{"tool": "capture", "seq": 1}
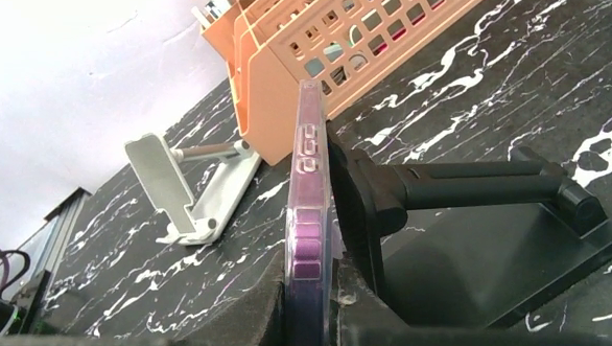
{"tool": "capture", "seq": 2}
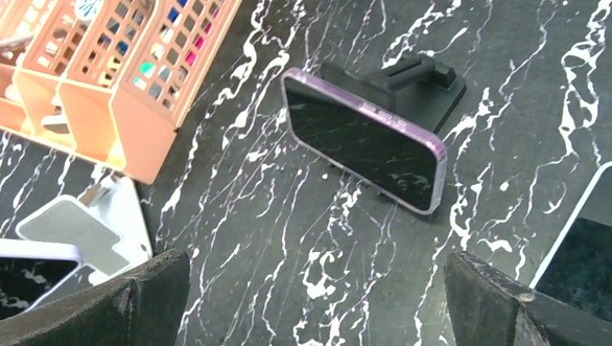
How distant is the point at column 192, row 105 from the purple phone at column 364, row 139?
25.1 cm.
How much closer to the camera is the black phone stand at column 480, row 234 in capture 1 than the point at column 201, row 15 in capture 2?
28.9 cm.
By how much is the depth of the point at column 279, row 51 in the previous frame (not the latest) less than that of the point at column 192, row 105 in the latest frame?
14.0 cm.
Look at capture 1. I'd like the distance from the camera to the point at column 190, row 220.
40.2 cm.
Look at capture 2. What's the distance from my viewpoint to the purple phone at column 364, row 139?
34.0 cm.
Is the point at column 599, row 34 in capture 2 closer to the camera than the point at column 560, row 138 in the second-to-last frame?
No.
